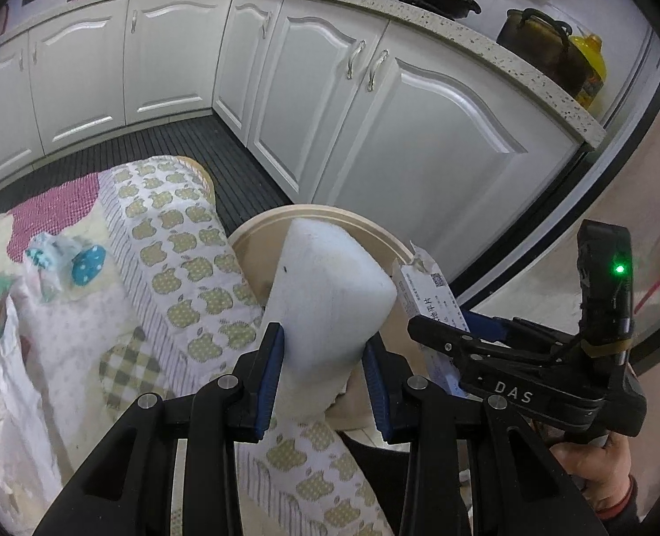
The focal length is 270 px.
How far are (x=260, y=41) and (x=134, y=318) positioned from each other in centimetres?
100.4

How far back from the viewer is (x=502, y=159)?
0.37 m

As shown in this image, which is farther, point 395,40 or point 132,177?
point 395,40

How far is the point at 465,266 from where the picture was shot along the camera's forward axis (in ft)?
1.70

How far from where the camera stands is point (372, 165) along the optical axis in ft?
1.98

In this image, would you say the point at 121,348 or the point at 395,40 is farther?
the point at 395,40

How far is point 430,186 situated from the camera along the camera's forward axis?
0.51 metres

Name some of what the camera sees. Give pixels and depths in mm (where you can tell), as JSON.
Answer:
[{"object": "white foam block", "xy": [326, 288], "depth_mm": 92}, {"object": "beige round bin", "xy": [259, 239], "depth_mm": 317}, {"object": "crumpled blue dotted wrapper", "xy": [67, 261]}]

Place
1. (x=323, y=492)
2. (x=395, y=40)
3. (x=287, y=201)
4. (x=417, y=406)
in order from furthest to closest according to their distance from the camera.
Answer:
1. (x=287, y=201)
2. (x=395, y=40)
3. (x=323, y=492)
4. (x=417, y=406)

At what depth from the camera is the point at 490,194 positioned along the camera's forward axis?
0.42 meters

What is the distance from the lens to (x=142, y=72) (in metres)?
0.74

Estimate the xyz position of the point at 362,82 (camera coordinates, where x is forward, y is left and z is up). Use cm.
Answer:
(51.3, -7.6, 42.2)

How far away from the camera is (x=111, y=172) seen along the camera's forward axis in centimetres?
18.9

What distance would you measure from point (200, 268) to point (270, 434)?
4.56 inches

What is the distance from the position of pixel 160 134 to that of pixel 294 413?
1350 millimetres

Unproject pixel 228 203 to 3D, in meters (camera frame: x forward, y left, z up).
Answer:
(0.886, 0.351, 0.224)

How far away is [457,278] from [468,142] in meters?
0.29

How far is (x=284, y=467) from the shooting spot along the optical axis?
120mm
